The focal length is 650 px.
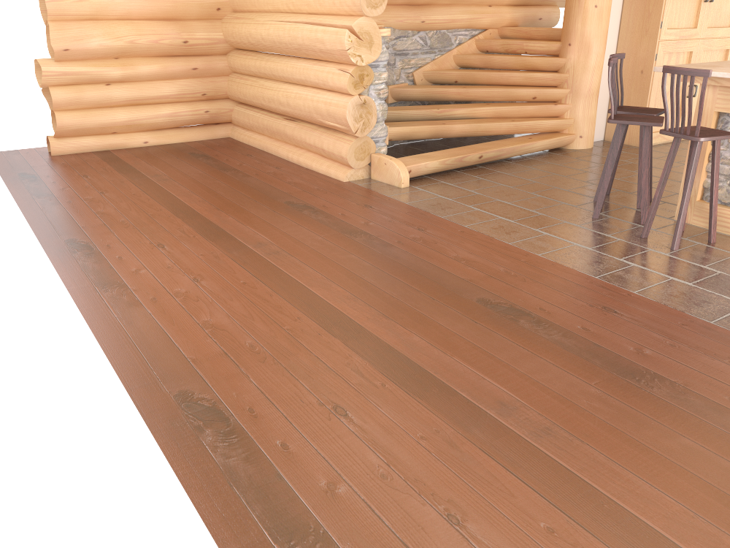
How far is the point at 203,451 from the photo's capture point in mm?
2705

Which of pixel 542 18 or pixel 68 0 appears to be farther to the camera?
pixel 542 18

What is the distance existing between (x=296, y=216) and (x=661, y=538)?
4.08 meters

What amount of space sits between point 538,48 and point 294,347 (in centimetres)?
640

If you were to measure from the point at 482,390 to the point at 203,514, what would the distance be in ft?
4.66

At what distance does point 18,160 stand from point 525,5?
700 cm

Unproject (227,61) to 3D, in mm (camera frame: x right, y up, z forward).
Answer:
(-1870, 2881, 8791)

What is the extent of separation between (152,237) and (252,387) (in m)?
2.51

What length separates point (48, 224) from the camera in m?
5.51

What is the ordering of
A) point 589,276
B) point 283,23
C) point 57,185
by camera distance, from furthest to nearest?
point 283,23, point 57,185, point 589,276

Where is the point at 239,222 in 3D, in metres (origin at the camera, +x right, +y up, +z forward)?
(-1.08, 0.44, 5.56)

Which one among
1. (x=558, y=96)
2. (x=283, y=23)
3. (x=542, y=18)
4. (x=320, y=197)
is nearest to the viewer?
(x=320, y=197)

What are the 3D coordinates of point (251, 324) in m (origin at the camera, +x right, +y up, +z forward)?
(-0.66, -0.29, 3.79)

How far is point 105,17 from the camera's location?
7.88m

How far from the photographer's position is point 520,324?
379cm

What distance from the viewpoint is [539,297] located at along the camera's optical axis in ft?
13.6

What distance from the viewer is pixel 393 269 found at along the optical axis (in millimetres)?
4562

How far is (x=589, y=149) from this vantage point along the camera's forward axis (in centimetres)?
838

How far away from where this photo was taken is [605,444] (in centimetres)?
275

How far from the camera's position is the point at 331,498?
245 centimetres

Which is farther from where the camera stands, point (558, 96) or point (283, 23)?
point (558, 96)

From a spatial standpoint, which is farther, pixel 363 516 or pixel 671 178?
pixel 671 178

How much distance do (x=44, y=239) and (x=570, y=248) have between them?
414 centimetres
